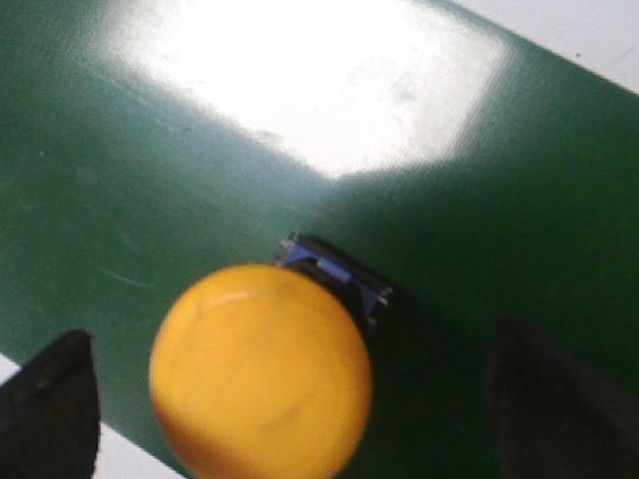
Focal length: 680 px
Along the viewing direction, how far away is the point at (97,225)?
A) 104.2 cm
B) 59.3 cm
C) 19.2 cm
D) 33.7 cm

C

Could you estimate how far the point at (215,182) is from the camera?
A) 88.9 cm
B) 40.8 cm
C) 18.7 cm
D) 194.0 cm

C

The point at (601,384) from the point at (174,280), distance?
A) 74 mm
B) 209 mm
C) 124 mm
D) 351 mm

C

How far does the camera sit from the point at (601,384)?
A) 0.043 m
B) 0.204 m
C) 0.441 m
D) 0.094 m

D

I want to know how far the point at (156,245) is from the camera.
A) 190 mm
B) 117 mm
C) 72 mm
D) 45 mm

A

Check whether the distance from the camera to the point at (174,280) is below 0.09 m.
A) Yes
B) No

B

